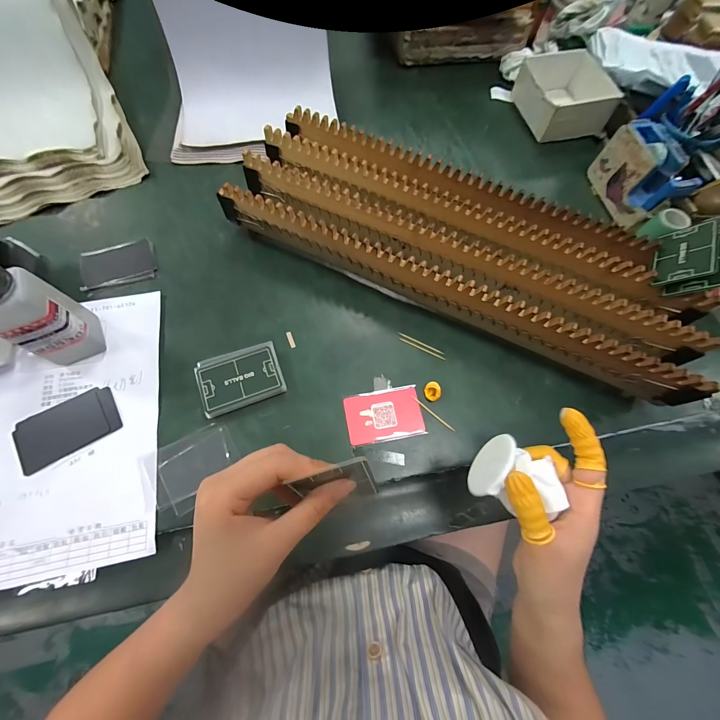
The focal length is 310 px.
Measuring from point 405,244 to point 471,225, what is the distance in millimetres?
88

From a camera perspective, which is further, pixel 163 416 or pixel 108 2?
pixel 108 2

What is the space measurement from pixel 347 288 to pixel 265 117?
1.309 feet

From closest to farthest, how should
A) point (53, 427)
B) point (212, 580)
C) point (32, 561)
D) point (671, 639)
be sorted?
1. point (212, 580)
2. point (32, 561)
3. point (53, 427)
4. point (671, 639)

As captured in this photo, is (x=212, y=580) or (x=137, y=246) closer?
(x=212, y=580)

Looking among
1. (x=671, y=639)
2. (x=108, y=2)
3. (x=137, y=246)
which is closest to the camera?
(x=137, y=246)

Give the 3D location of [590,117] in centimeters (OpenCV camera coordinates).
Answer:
(37.9, -39.9, 51.8)

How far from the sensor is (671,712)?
2.870 ft

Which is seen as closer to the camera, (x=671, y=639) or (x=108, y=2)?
(x=108, y=2)

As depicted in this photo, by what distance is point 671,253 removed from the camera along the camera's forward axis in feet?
1.164

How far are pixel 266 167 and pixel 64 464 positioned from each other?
0.401 meters

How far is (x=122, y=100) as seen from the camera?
0.537 m

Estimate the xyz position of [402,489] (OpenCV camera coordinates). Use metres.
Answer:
(0.047, 0.142, 0.346)

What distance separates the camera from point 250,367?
357 millimetres

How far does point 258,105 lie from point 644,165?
61.0cm

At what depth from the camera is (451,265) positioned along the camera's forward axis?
1.286 feet

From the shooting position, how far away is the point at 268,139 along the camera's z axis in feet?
1.391

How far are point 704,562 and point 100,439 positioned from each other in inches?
62.94

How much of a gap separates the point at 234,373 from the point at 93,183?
37.8 cm

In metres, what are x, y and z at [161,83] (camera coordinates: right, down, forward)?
(-0.353, -0.492, 0.561)

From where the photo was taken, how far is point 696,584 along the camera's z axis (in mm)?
957

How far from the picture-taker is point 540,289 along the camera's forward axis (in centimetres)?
36.7

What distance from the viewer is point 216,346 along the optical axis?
38.0cm
